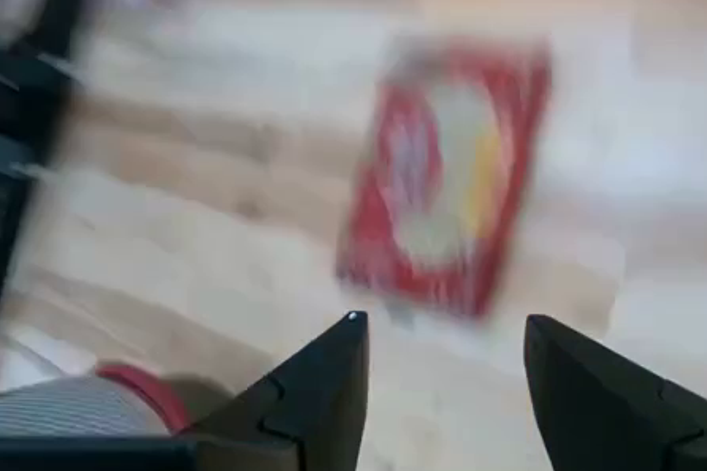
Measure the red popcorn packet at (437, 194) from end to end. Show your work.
Physical span ≈ 17.1 cm
Edge pixels: (410, 296), (477, 46)
Apparent span = √((477 - 410)² + (296 - 46)²) = 259 px
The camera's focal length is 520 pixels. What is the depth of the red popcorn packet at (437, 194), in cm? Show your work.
Distance = focal length · physical span / apparent span = 520 · 17.1 / 259 = 34.3 cm
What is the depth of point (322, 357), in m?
0.083
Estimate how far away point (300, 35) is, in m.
0.411
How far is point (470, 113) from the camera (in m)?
0.319
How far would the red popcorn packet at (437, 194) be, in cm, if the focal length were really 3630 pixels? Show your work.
Distance = focal length · physical span / apparent span = 3630 · 17.1 / 259 = 239.7 cm
